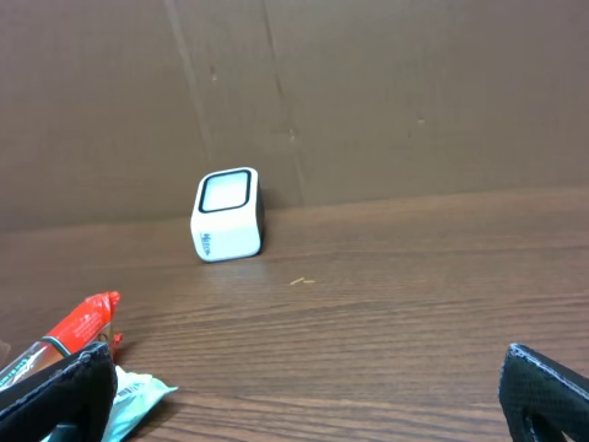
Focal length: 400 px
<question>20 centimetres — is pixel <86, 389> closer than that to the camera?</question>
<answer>yep</answer>
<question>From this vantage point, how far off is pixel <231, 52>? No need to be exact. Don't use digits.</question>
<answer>fifty-eight centimetres</answer>
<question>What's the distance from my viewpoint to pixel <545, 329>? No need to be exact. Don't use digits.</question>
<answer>thirty-two centimetres</answer>
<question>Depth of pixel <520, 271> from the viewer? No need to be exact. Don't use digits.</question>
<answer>forty centimetres</answer>
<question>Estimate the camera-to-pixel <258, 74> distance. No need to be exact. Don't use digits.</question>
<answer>fifty-nine centimetres</answer>
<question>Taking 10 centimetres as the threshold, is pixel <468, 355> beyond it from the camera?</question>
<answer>yep</answer>
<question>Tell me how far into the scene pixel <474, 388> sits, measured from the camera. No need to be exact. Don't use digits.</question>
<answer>twenty-nine centimetres</answer>
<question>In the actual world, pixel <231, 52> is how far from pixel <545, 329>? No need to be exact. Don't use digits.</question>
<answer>fifty-two centimetres</answer>
